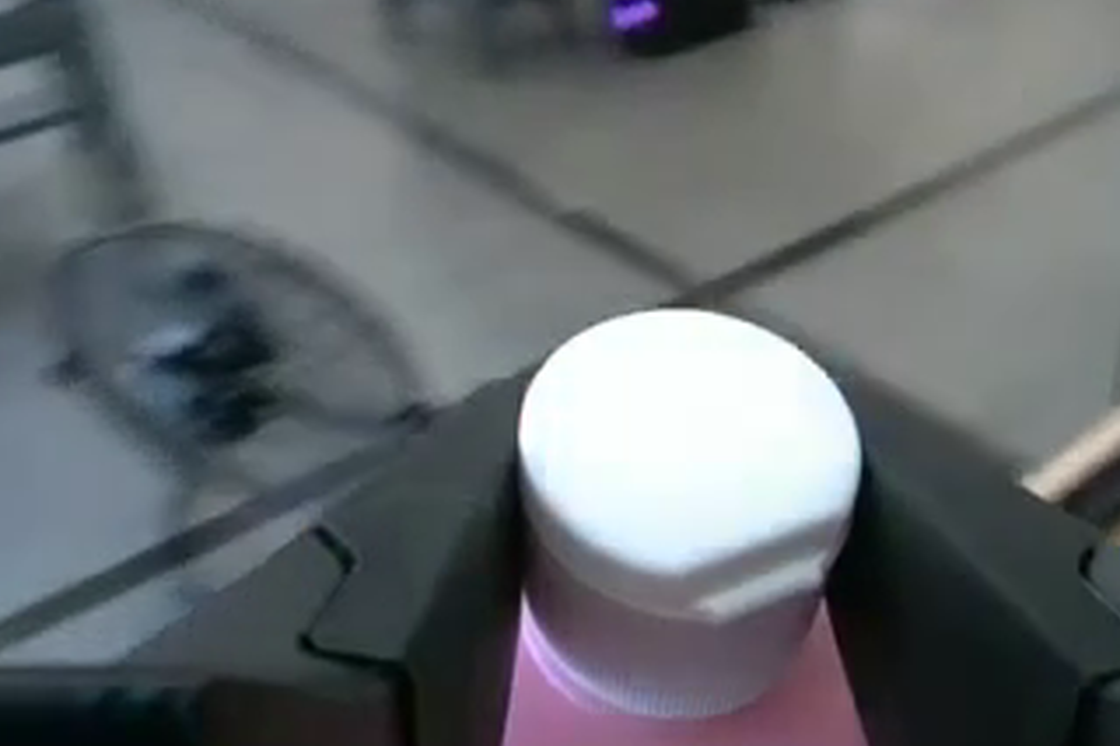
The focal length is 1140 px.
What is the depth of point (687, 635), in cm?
8.4
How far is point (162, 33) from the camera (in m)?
4.401
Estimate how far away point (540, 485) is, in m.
0.086
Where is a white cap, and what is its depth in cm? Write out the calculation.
Position in the image: (687, 422)
Endpoints: (689, 313), (689, 712)
Size in the image = 712 - 313 = 399 px
Actual size ≈ 3.2 cm
Depth = focal length * actual size / size in the image = 1140 * 3.2 / 399 = 9.1 cm
